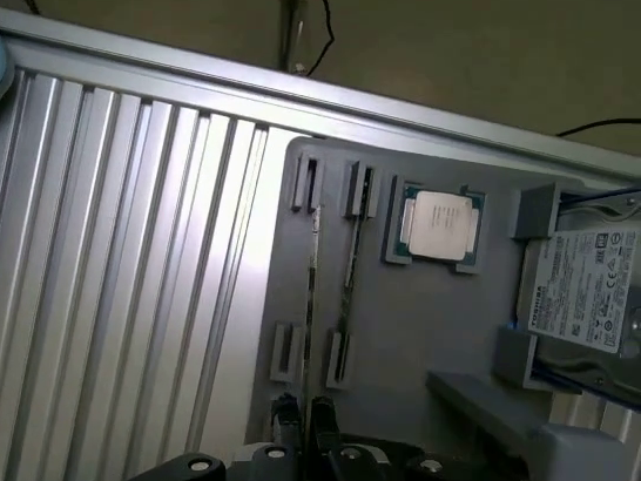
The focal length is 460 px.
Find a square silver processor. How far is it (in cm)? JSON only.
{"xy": [438, 227], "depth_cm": 29.6}
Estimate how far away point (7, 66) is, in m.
0.274
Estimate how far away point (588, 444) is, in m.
0.178
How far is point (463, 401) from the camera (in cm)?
25.7
